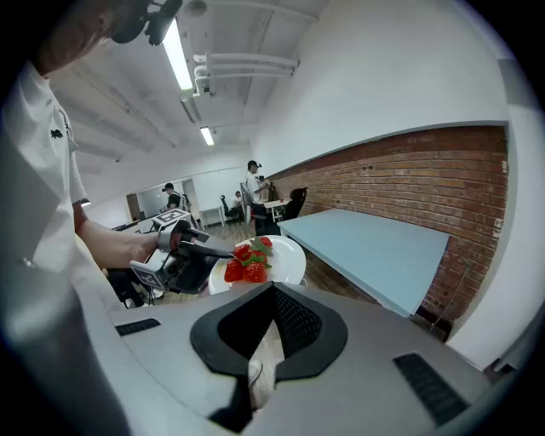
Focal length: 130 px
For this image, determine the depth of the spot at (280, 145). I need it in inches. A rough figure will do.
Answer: ~88 in
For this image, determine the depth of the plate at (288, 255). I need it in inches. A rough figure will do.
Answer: ~7 in
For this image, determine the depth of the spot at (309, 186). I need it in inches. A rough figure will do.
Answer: ~77 in
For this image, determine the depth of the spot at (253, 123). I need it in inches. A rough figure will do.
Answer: ~125 in
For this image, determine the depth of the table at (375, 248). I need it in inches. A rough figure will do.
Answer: ~22 in
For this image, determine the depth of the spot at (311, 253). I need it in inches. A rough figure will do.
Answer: ~77 in
